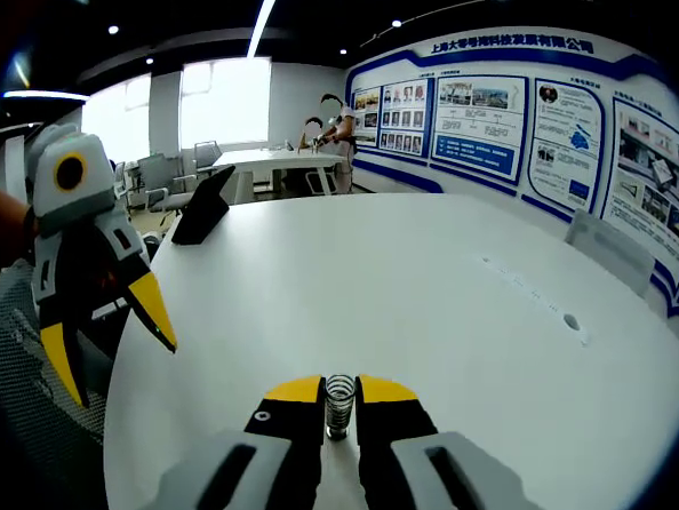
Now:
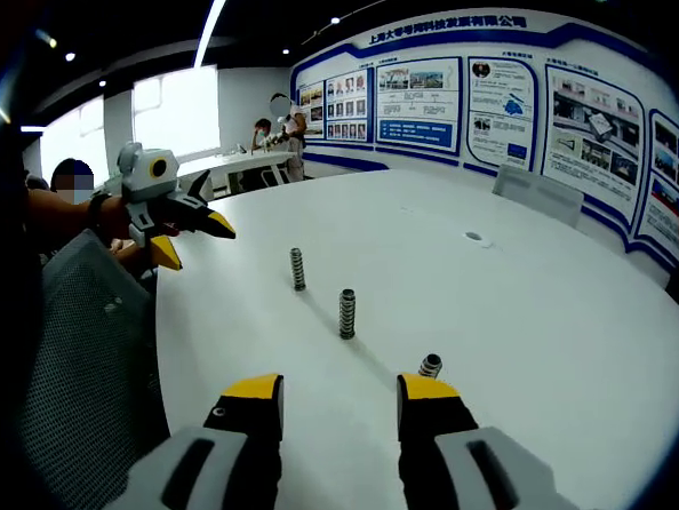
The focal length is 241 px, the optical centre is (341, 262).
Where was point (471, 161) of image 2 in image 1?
[530, 194]
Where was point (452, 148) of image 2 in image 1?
[511, 176]
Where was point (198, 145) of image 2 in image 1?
[244, 136]
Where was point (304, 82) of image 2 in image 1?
[360, 86]
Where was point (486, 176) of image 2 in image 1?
[545, 213]
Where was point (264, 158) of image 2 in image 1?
[311, 159]
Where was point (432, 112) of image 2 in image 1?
[494, 134]
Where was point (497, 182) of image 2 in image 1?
[570, 230]
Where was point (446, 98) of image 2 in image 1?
[509, 121]
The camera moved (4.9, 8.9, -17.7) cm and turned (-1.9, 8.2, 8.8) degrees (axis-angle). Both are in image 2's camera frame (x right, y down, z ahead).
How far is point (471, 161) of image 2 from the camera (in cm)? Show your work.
Match in image 1: (530, 194)
Lens distortion: too large to triangulate
Depth ≈ 190.9 cm
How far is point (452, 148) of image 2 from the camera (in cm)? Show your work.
Match in image 1: (511, 176)
Lens distortion: too large to triangulate
Depth ≈ 201.8 cm
